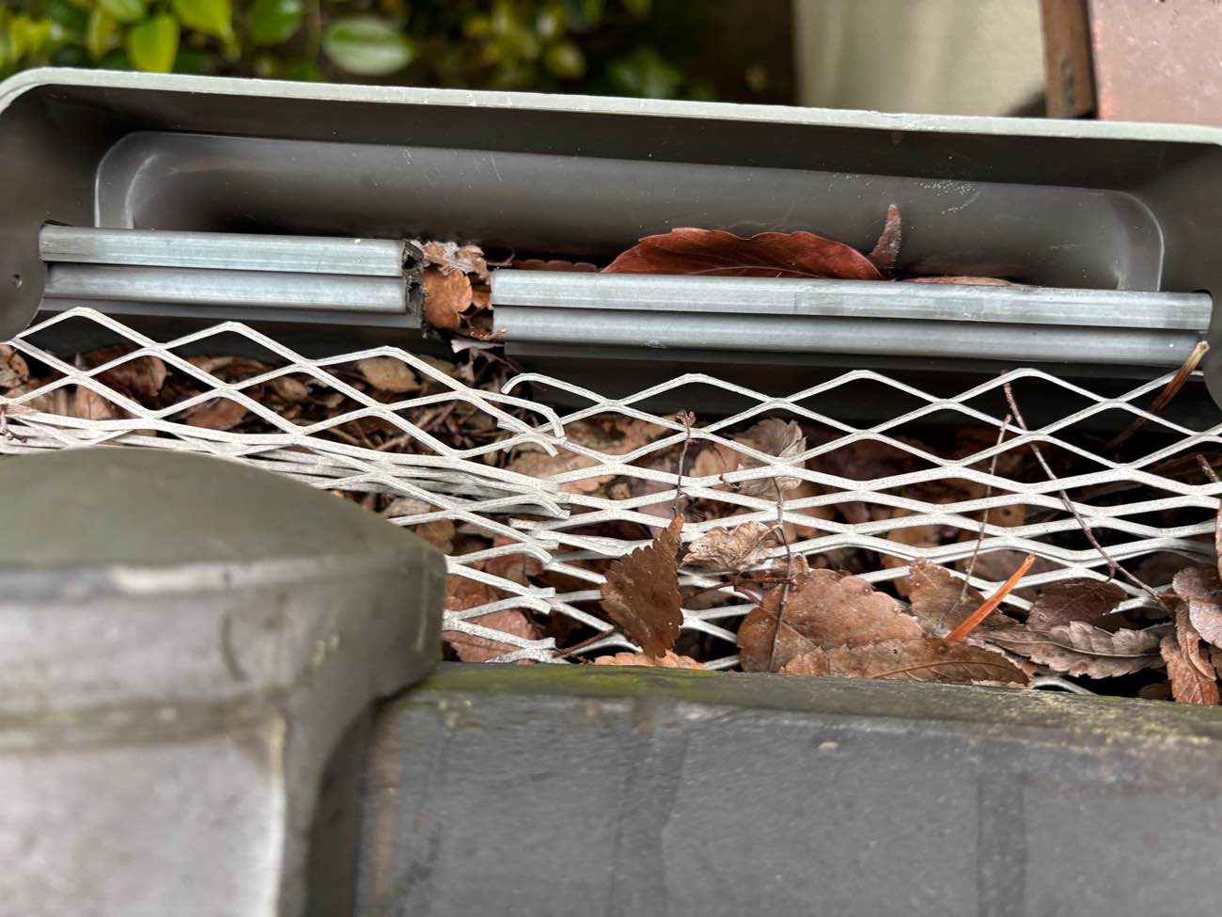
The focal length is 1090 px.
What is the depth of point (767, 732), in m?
0.169
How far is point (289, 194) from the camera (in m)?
0.220
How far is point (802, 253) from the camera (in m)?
0.221
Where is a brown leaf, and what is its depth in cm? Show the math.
Location: (745, 257)
Opposite edges: (611, 261), (878, 269)
Span in the image = √((878 − 611)² + (269 − 261)²) = 267 px
Actual span ≈ 5.4 cm
Depth = focal length × actual span ÷ span in the image = 1090 × 5.4 ÷ 267 = 22.0 cm
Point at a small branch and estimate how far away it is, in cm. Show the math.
Location: (1073, 510)
Opposite edges: (1002, 386), (1164, 606)
Span in the image = √((1164 − 1002)² + (606 − 386)²) = 273 px
Actual span ≈ 5.9 cm
Depth = focal length × actual span ÷ span in the image = 1090 × 5.9 ÷ 273 = 23.6 cm
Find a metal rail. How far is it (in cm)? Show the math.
Location: (850, 319)
Opposite edges: (493, 300), (1206, 324)
Span in the image = √((1206 − 493)² + (324 − 300)²) = 713 px
Actual span ≈ 13.4 cm
Depth = focal length × actual span ÷ span in the image = 1090 × 13.4 ÷ 713 = 20.5 cm
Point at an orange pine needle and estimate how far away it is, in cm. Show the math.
Location: (991, 602)
Opposite edges: (953, 639), (1034, 555)
Span in the image = √((1034 − 953)² + (639 − 555)²) = 117 px
Actual span ≈ 2.4 cm
Depth = focal length × actual span ÷ span in the image = 1090 × 2.4 ÷ 117 = 22.4 cm
